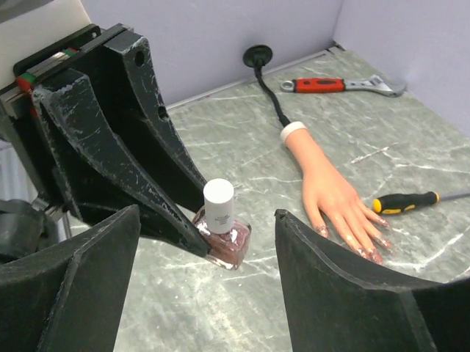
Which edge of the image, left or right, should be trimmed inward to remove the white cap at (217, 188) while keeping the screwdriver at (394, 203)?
left

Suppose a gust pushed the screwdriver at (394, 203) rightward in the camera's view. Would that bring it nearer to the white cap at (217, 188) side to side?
no

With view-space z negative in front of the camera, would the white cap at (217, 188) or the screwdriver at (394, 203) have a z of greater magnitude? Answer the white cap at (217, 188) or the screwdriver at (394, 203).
the screwdriver

